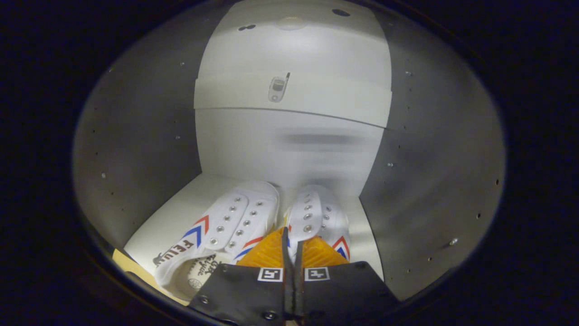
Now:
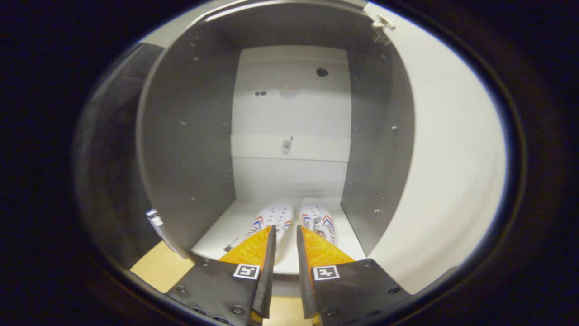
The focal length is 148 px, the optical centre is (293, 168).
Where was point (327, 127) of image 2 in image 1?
[351, 66]
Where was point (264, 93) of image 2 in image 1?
[252, 27]
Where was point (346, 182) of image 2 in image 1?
[378, 162]
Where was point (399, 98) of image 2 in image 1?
out of view
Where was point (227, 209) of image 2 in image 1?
[181, 191]
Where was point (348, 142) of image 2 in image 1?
[387, 94]
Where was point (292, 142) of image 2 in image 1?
[289, 82]
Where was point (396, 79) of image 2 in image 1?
out of view
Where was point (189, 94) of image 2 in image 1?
out of view
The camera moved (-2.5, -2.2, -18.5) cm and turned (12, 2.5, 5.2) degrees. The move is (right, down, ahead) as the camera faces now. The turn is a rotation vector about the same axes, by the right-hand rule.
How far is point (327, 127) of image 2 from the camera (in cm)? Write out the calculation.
Match in image 1: (351, 66)
Lens distortion: too large to triangulate
Depth by eye ≈ 38.3 cm
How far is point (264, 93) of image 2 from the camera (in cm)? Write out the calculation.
Match in image 1: (252, 27)
Lens distortion: too large to triangulate
Depth by eye ≈ 37.2 cm
